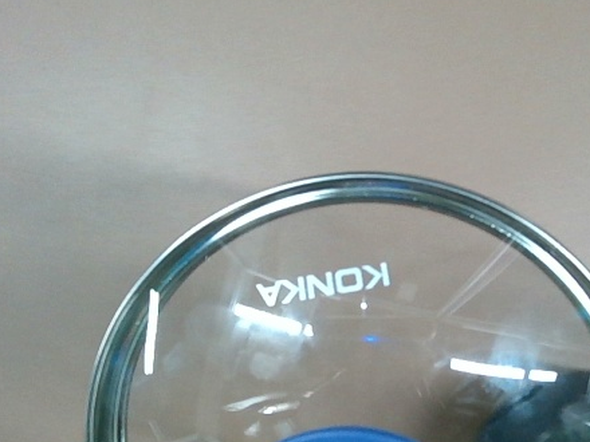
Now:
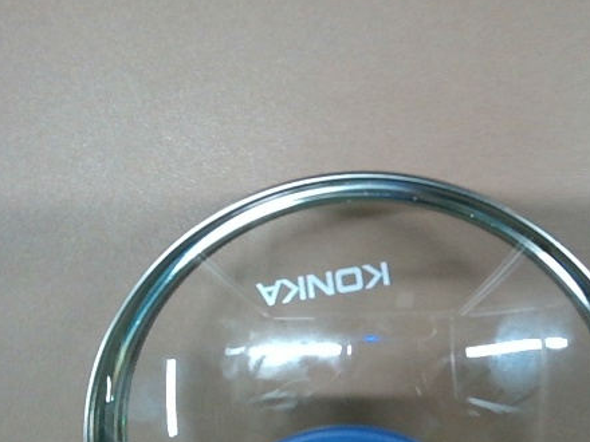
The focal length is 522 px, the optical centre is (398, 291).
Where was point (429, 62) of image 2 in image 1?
[117, 132]
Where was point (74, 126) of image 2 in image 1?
out of view
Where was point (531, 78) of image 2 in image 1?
[170, 154]
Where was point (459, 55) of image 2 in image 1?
[133, 133]
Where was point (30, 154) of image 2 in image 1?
out of view
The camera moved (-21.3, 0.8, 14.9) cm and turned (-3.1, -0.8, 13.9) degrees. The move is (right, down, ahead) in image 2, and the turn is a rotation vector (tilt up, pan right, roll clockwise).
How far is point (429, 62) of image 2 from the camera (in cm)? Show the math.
In image 1: (117, 132)
Lens distortion: small
Corrected for the turn = (117, 132) rotated by (3.1, 0.8, -13.9) degrees = (89, 175)
Shift in x = 89 - 429 = -340 px
Pixels from centre = 89 - 398 = -309 px
Depth = (focal length × move right - pixels from centre × move ahead) / shift = (522 × (-21.3) - (-309) × 14.9) / (-340) = (-11118.6 - (-4604.1)) / (-340) = -6514.5 / (-340) = 19.2 cm
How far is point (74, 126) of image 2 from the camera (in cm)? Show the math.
In image 1: out of view, so can't triangulate
Depth ≈ 19.1 cm
